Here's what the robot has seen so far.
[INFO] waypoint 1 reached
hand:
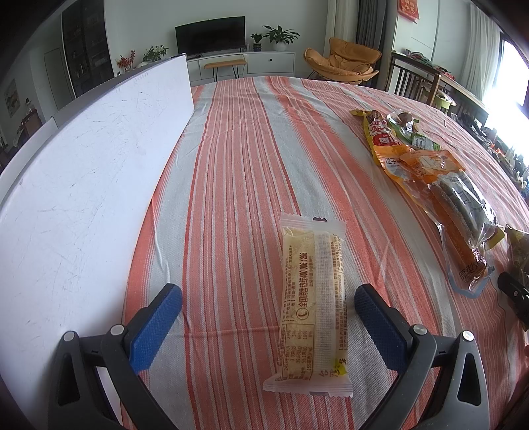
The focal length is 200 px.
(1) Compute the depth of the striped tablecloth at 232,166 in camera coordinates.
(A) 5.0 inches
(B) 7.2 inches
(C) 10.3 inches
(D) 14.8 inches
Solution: B
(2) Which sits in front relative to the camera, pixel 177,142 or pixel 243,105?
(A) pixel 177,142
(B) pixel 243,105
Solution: A
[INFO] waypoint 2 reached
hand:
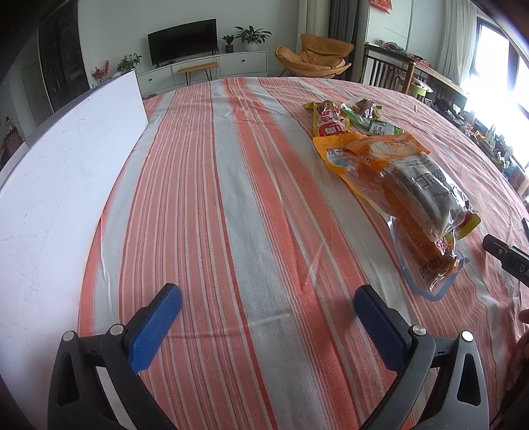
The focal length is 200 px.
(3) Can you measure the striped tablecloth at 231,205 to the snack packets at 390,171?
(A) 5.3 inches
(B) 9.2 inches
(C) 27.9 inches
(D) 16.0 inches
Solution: A
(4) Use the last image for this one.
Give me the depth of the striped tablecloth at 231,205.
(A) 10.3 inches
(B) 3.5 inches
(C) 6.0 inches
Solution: C
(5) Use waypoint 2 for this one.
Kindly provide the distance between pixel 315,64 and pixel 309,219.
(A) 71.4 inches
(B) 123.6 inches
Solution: A
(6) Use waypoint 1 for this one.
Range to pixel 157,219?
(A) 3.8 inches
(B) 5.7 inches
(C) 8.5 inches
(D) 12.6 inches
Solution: B
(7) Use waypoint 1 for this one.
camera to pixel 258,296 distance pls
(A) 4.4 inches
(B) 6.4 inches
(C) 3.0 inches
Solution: A
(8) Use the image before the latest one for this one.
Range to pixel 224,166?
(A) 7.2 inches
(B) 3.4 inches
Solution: A
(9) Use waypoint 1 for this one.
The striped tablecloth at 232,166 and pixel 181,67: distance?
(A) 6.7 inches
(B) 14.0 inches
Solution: A
